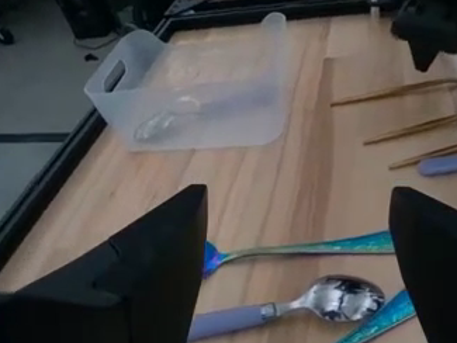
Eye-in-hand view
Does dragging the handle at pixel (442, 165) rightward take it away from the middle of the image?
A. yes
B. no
A.

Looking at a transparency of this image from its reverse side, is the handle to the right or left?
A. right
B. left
B.

